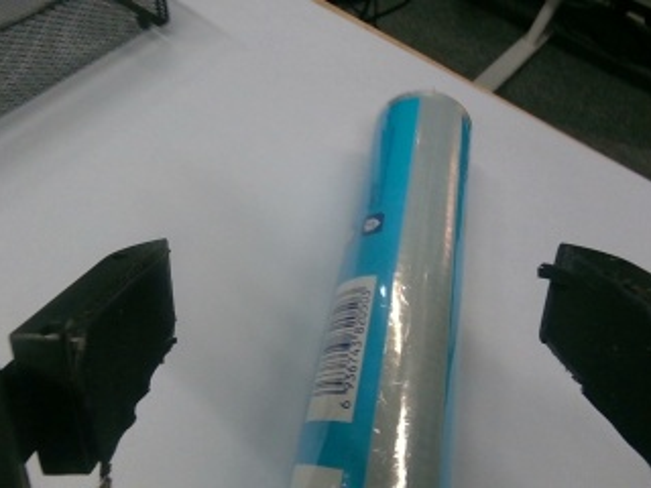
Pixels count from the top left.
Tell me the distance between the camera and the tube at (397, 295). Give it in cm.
18.6
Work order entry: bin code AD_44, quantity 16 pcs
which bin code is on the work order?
The bin code is AD_44.
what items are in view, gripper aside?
A blue and silvery-grey wrapped roll, part of a black mesh item, a white table, some dark cables and a pale leg or support over a dark floor.
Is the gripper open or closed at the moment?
It's open, with a wide gap between the two fingers.
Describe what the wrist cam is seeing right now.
A cylindrical roll in blue and silvery-grey shiny wrapping lies on a white tabletop between two black gripper fingers. Part of a black mesh item shows at the upper left. Beyond the table edge there's dark flooring and a light-coloured leg or support.
